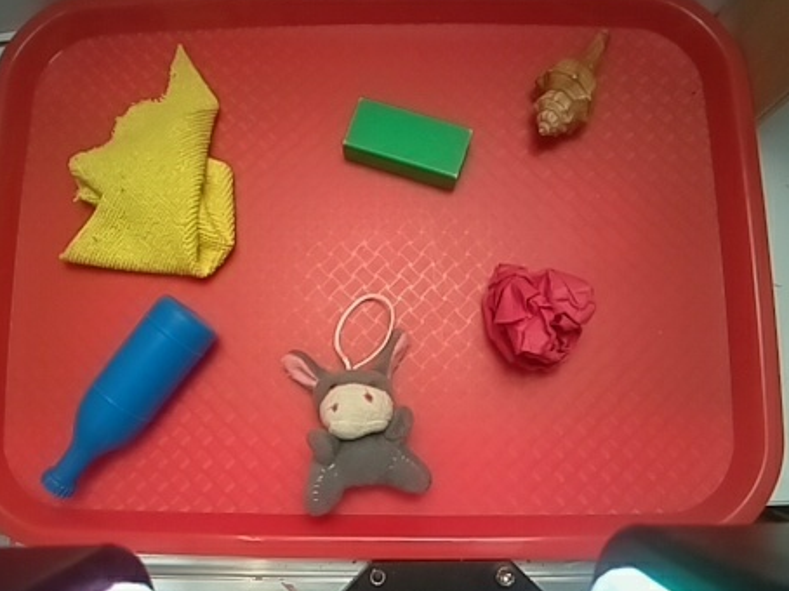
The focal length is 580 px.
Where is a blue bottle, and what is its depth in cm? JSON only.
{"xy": [134, 390], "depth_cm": 28.7}
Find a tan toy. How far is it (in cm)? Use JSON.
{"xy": [569, 91], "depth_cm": 30.4}
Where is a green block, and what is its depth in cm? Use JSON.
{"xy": [409, 139], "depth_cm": 31.1}
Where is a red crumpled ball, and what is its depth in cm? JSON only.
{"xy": [537, 312], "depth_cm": 28.1}
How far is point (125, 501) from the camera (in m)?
0.306
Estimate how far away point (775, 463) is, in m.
0.285
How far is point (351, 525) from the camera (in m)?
0.295
